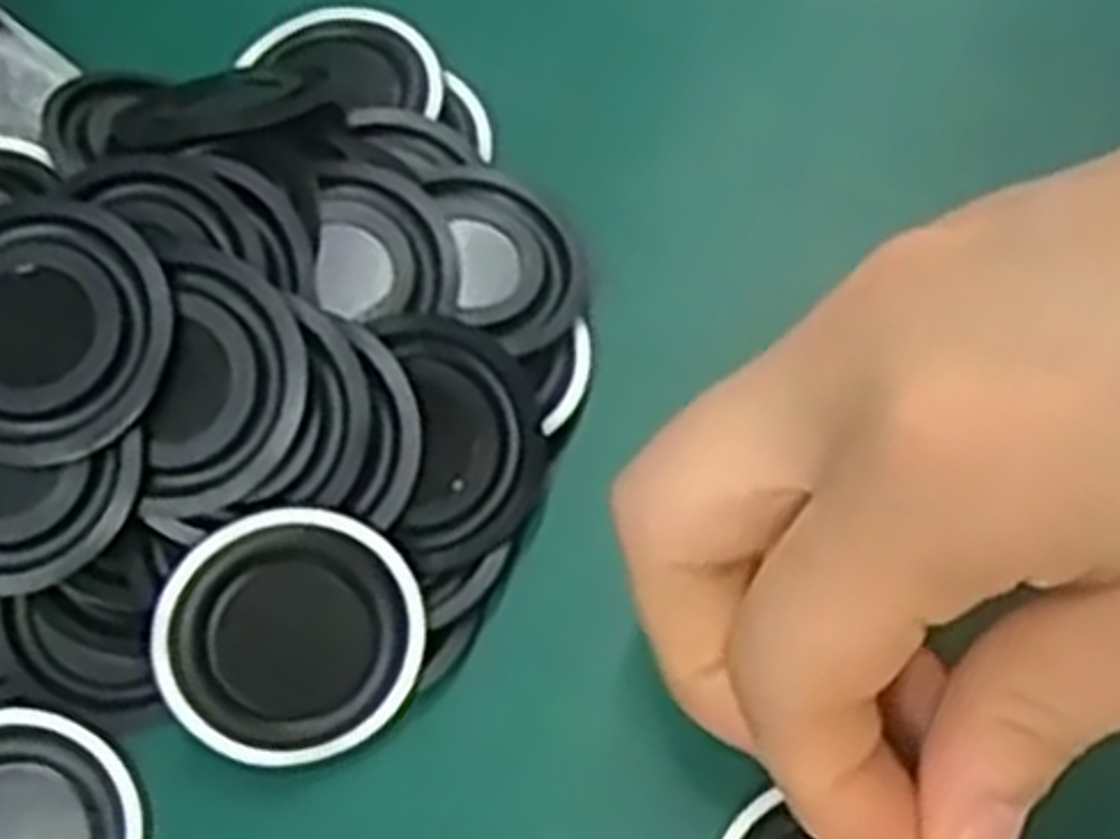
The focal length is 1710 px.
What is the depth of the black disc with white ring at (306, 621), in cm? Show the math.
Edge pixels: (149, 632), (428, 632)
Actual size ≈ 4.1 cm
Size in the image = 428 − 149 = 279 px
Depth = focal length × actual size / size in the image = 1710 × 4.1 / 279 = 25.1 cm
